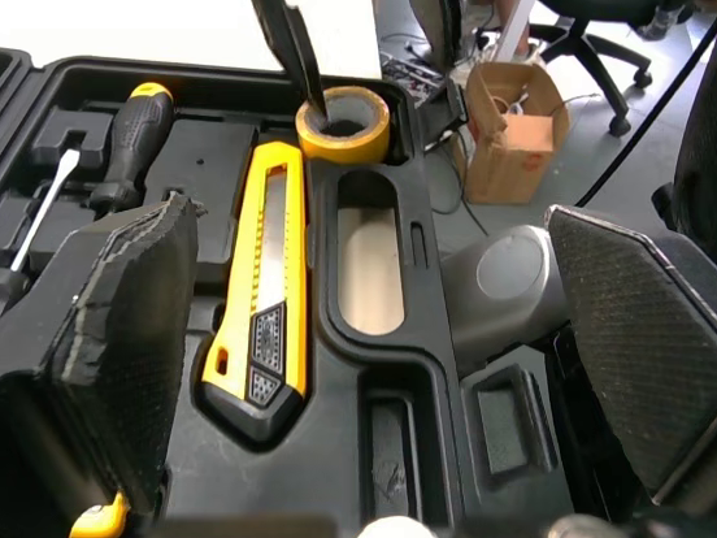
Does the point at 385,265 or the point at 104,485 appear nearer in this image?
the point at 104,485

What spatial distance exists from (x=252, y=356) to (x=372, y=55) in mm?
279

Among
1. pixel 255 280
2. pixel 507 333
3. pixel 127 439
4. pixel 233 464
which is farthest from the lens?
pixel 507 333

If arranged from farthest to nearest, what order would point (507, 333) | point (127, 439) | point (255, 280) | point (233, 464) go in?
point (507, 333) → point (255, 280) → point (233, 464) → point (127, 439)

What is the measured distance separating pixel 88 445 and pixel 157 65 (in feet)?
0.820

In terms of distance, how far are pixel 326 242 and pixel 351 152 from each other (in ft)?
0.175

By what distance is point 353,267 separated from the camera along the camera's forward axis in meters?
0.224

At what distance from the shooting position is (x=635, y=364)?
0.075 meters

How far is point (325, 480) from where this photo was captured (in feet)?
0.514

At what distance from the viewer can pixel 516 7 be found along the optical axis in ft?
4.135

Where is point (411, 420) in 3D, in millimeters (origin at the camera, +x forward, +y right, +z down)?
(183, 19, 54)

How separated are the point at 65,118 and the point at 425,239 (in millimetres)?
184

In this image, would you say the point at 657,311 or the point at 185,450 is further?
the point at 185,450

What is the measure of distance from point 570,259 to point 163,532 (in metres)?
0.080

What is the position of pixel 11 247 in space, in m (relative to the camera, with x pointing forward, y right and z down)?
(0.195, -0.137, -0.008)

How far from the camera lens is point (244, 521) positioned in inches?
1.91

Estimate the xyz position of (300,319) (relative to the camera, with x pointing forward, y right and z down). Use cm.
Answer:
(19.0, -2.2, 1.9)

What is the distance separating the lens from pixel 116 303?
2.39 inches

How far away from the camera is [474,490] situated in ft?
0.504

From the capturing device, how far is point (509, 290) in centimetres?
36.0

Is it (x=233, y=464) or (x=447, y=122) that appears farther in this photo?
(x=447, y=122)

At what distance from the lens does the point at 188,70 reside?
0.854ft

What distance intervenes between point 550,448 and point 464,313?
0.251m
